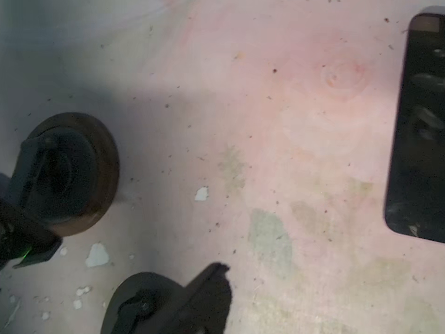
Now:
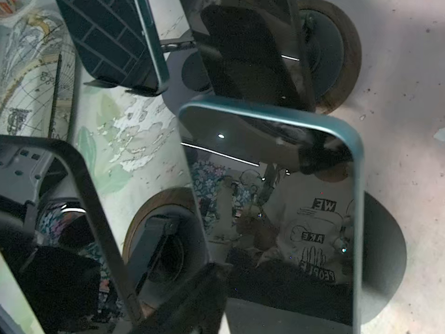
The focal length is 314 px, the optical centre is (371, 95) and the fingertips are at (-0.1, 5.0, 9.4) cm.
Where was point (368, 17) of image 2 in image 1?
[115, 112]
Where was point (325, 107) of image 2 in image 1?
[93, 213]
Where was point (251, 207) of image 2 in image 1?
out of view
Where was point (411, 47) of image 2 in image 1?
[157, 126]
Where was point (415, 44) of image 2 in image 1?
[160, 122]
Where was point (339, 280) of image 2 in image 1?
out of view
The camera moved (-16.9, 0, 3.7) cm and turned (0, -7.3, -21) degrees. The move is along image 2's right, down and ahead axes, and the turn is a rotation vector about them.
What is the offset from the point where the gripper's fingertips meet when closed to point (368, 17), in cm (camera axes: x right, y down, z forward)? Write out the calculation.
Match in image 1: (115, 112)
Lens distortion: small
With the camera's turn undone = (115, 112) rotated by (0, 7.3, 21) degrees = (185, 33)
Parallax in x = 185 - 368 = -183 px
Pixels from centre = 185 - 371 = -186 px
Depth = (focal length × move right - pixels from centre × move ahead) / parallax = (314 × (-16.9) - (-186) × 3.7) / (-183) = (-5306.6 - (-688.2)) / (-183) = -4618.4 / (-183) = 25.2 cm
Right of the camera ≈ -0.2 cm
Down from the camera ≈ -5.9 cm
Offset = (right, down, depth) - fingertips = (-0.2, -5.9, 25.2) - (-0.1, 5.0, 9.4) = (-0.1, -10.9, 15.8) cm
If I closed now, would that point be between the fingertips? no
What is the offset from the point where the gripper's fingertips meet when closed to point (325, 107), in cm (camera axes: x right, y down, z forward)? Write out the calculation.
Match in image 1: (93, 213)
Lens distortion: small
With the camera's turn undone = (93, 213) rotated by (0, 7.3, 21) degrees = (136, 111)
Parallax in x = 136 - 325 = -189 px
Pixels from centre = 136 - 371 = -235 px
Depth = (focal length × move right - pixels from centre × move ahead) / parallax = (314 × (-16.9) - (-235) × 3.7) / (-189) = (-5306.6 - (-869.5)) / (-189) = -4437.1 / (-189) = 23.5 cm
Right of the camera = (x - centre x) × depth / focal length = (325 - 371) × 23.5 / 314 = -3.4 cm
Down from the camera = (y - centre y) × depth / focal length = (107 - 95) × 23.5 / 314 = 0.9 cm
Offset = (right, down, depth) - fingertips = (-3.4, 0.9, 23.5) - (-0.1, 5.0, 9.4) = (-3.3, -4.1, 14.1) cm
If I closed now, would that point be between the fingertips? no
